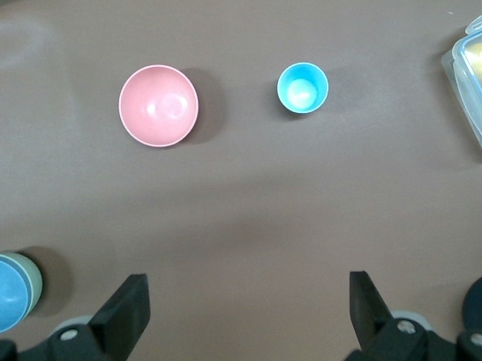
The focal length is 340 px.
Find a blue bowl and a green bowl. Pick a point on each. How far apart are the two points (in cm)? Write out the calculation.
Blue bowl: pixel (4, 292), depth ≈ 61.4 cm
Green bowl: pixel (33, 282), depth ≈ 60.1 cm
Offset across the image ≈ 6.4 cm
Depth offset = 61.4 - 60.1 = 1.3 cm
Distance = sqrt(offset across the image^2 + depth offset^2) = sqrt(6.4^2 + 1.3^2) = 6.5 cm
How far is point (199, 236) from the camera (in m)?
0.621
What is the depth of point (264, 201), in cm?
60.8
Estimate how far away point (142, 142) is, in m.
0.569
